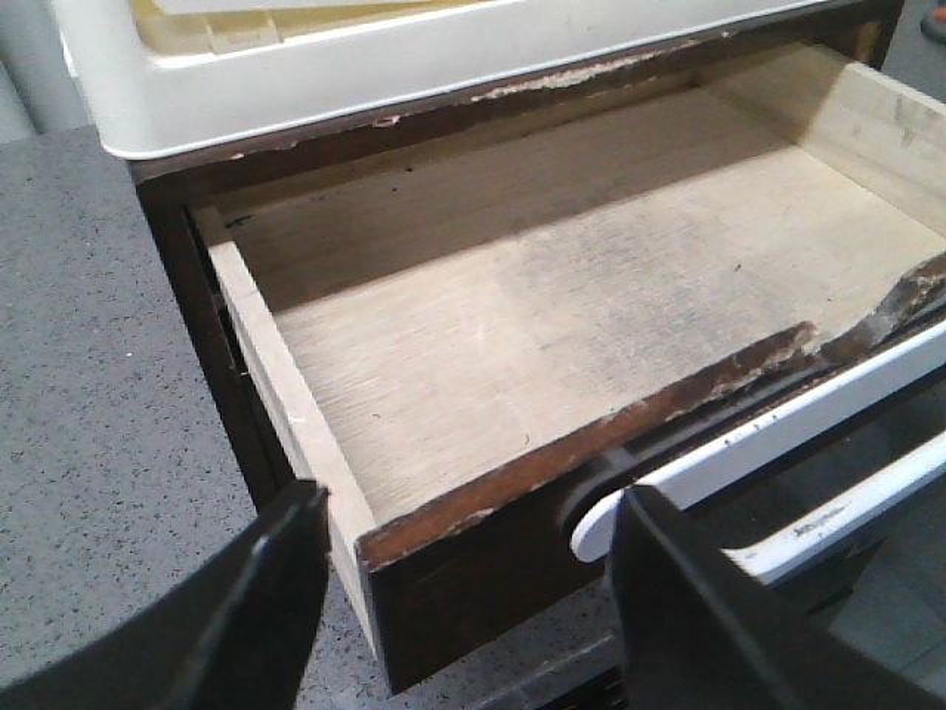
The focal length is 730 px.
Query: Do you know how far the fingertips are from the drawer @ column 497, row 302?
Result: 0.198 meters
